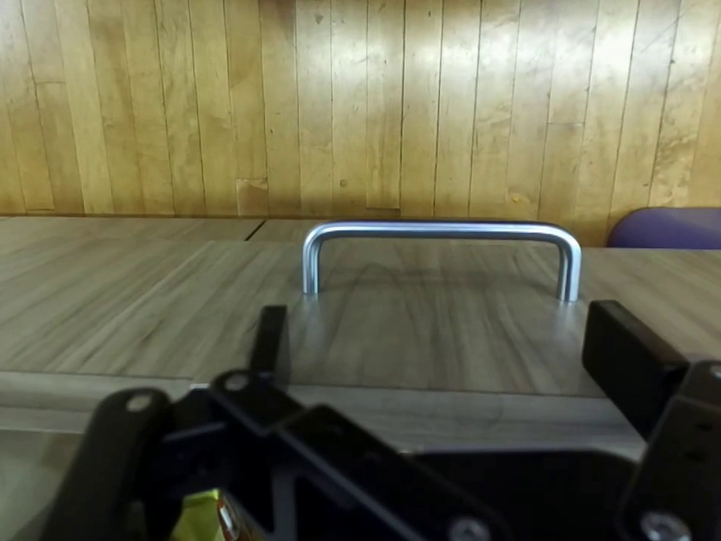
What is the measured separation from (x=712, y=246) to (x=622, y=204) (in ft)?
0.78

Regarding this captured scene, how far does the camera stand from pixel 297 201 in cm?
94.8

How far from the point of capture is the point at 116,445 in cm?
9.1

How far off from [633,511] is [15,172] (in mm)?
1130

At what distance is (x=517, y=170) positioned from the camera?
2.998 ft

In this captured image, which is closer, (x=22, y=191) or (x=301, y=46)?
(x=301, y=46)

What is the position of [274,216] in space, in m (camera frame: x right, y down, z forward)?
(-0.152, -0.096, 0.959)

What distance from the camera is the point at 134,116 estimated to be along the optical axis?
3.020 ft

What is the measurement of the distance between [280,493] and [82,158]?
1.01 metres

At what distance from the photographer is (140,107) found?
91.5 centimetres

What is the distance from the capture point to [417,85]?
2.889ft

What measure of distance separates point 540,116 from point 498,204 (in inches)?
6.00

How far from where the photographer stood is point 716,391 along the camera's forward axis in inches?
4.18

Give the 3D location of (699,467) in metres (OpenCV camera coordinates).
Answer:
(0.048, 0.028, 0.081)

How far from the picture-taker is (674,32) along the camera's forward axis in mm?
841

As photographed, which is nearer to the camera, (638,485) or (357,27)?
(638,485)

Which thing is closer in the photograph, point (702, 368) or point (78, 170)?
point (702, 368)

